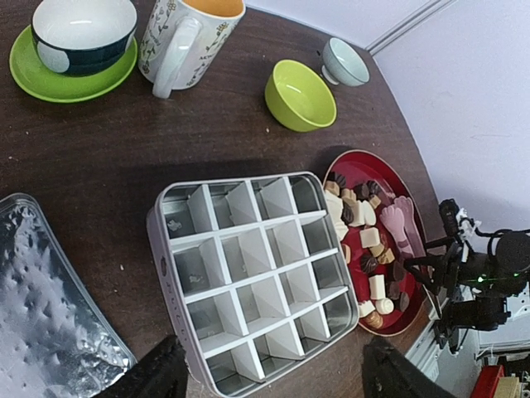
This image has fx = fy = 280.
To get the mug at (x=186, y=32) closer to the gripper, should someone slide it left or right in the camera image? -> right
If the camera image were mistakenly flipped horizontally, would the mug appear to the left or right of the gripper? -> right
